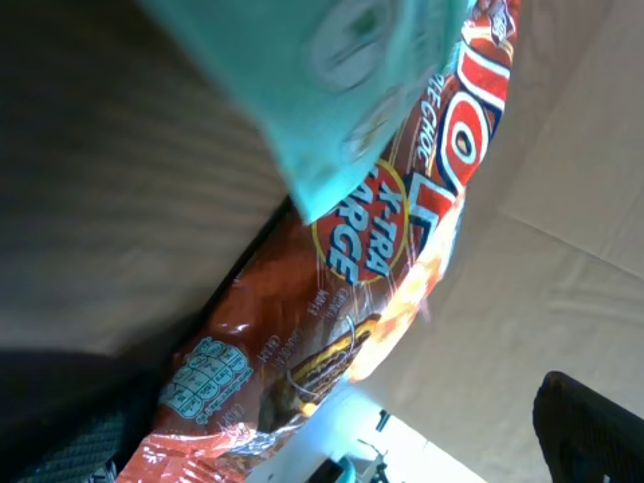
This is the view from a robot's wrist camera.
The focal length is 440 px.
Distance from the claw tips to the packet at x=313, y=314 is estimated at 0.019 metres.
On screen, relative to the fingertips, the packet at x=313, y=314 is higher.
